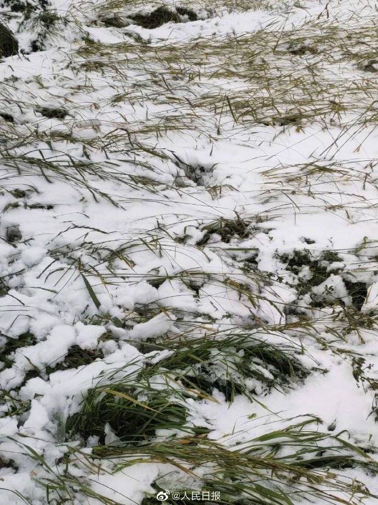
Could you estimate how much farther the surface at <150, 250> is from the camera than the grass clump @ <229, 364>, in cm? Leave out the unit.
31
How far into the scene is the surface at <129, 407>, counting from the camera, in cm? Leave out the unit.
124
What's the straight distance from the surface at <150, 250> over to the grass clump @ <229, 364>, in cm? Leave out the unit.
48
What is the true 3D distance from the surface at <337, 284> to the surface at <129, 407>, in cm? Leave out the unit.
76
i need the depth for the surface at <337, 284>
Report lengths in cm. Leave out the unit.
164
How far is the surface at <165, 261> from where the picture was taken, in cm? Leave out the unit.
166
